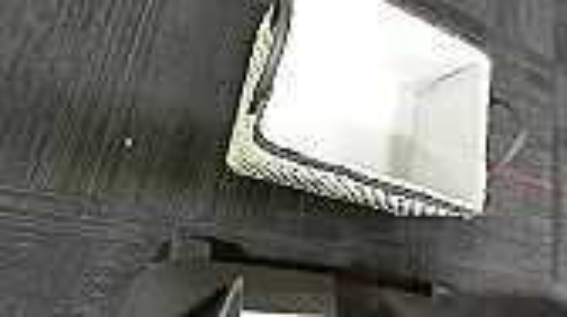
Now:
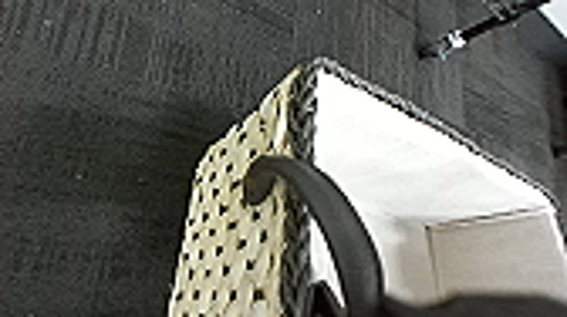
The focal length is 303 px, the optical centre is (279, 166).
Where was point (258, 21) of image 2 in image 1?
out of view
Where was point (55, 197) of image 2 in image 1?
[214, 45]
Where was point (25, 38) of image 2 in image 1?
out of view
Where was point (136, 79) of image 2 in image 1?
out of view
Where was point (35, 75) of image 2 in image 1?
out of view
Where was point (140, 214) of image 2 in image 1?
hidden
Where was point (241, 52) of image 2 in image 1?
out of view
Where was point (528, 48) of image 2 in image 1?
out of view
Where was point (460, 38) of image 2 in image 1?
out of view
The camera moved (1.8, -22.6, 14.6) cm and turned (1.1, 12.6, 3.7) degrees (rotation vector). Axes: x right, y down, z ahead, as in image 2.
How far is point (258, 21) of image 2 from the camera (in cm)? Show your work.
Match in image 1: out of view, so can't triangulate
Depth by eye ~ 54.7 cm
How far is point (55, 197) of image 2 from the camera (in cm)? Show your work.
Match in image 1: (214, 45)
Lens distortion: small
Without the rotation = (214, 45) rotated by (-1.1, -12.6, -3.7) degrees = (132, 49)
Disparity in y = 49 - 197 = -148 px
Pixels from centre = 49 - 166 = -117 px
Depth = (focal length * move down - pixels from centre * move ahead) / disparity = (303 * (-22.6) - (-117) * 14.6) / (-148) = (-6847.8 - (-1708.2)) / (-148) = -5139.6 / (-148) = 34.7 cm
